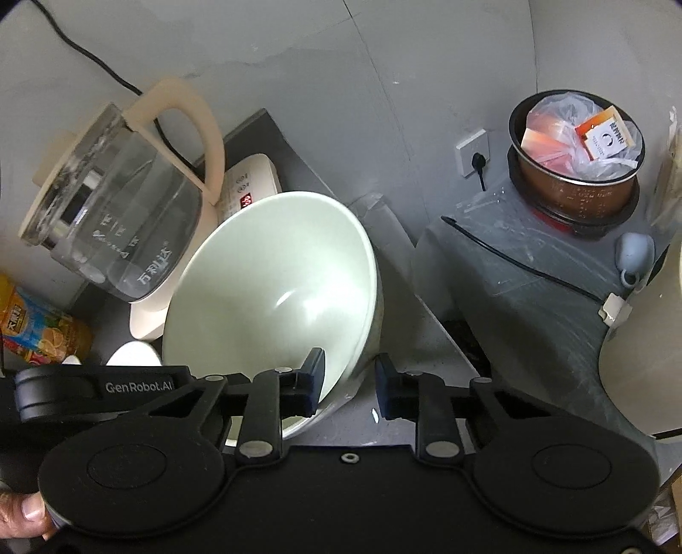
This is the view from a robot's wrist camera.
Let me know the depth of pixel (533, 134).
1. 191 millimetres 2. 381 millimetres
2
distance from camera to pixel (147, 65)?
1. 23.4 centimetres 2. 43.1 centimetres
1
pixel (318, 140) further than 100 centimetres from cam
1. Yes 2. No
2
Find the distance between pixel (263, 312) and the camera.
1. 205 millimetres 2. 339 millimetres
1
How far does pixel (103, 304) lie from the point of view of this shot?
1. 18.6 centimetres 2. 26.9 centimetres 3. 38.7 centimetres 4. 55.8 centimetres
3
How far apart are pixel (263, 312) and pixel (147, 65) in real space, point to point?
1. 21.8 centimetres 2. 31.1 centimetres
2
